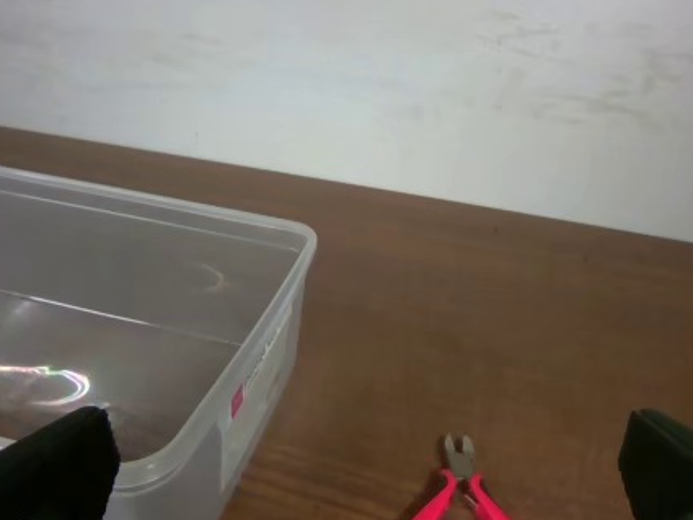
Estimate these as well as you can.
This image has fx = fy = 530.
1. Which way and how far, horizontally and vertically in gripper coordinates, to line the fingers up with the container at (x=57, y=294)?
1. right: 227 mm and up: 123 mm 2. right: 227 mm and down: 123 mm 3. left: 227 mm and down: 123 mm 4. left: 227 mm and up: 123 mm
3. left: 227 mm and down: 123 mm
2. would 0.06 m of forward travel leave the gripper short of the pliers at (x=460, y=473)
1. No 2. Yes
2. Yes
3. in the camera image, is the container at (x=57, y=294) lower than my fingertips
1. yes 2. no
2. no
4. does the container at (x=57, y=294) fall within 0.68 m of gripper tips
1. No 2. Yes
2. Yes
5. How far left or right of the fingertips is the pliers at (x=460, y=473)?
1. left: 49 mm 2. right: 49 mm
2. right: 49 mm
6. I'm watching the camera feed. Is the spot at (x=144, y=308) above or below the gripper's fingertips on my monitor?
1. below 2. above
2. above
